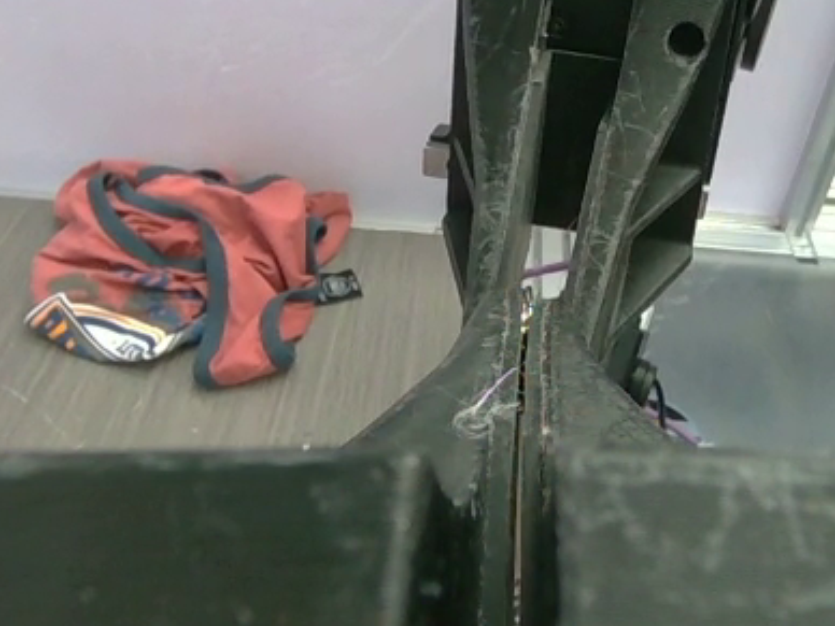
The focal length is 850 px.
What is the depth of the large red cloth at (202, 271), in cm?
72.6
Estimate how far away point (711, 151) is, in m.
0.21
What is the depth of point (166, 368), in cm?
68.4
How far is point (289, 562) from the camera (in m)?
0.03
